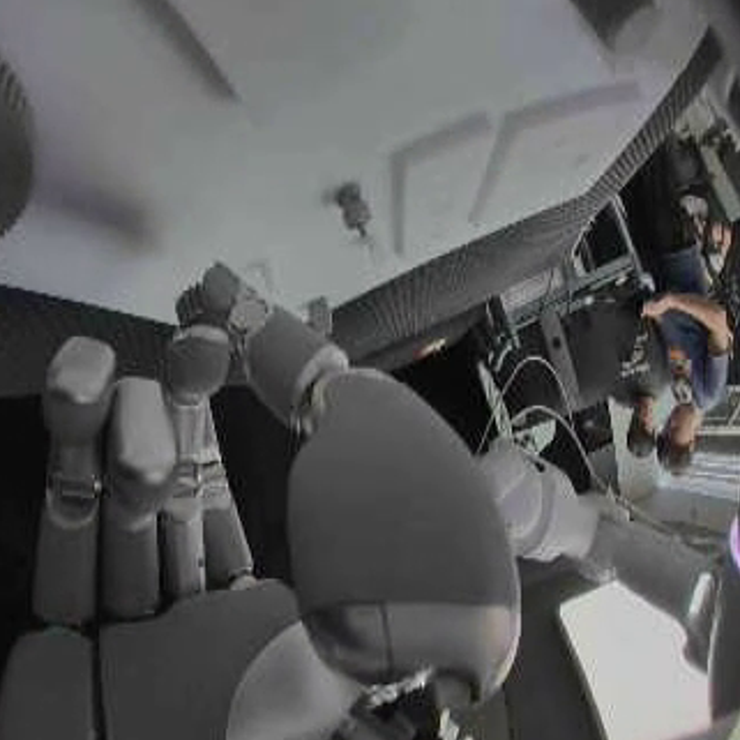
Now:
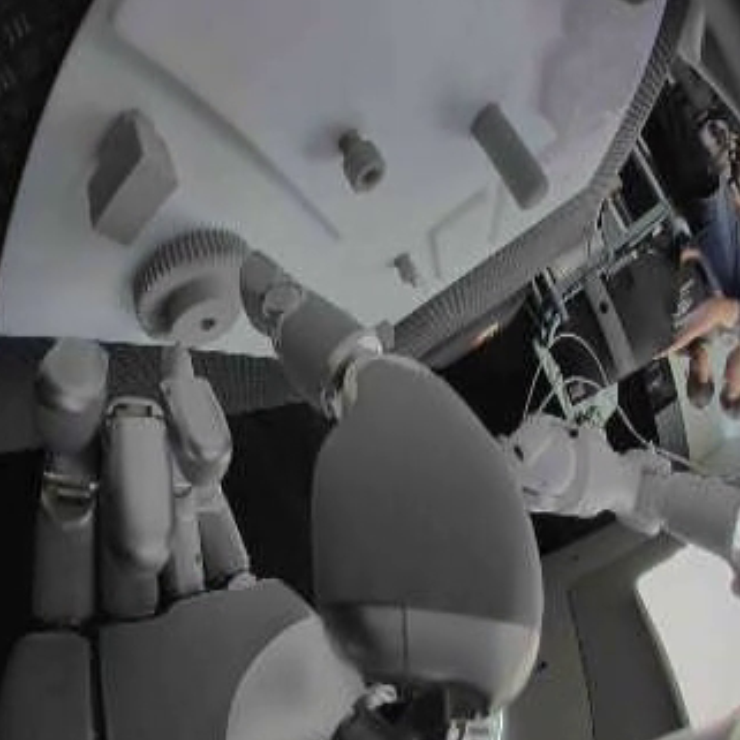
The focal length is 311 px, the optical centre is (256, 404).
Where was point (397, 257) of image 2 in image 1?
[342, 186]
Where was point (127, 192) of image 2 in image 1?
moved
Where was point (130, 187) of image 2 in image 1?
moved
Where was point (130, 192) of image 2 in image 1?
moved
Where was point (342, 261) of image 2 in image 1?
[239, 159]
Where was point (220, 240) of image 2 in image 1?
out of view
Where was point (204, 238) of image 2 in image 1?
out of view
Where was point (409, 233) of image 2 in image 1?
[359, 143]
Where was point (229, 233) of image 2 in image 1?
out of view
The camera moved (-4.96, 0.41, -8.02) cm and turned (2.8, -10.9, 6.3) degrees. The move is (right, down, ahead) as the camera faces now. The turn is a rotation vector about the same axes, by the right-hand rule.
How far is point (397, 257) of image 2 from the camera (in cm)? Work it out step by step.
Same point in image 1: (342, 186)
Lens distortion: too large to triangulate
Depth by eye ~ 20.9 cm
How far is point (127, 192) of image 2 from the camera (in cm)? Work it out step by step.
Same point in image 1: it moved, so can't triangulate
Depth by eye ~ 6.2 cm
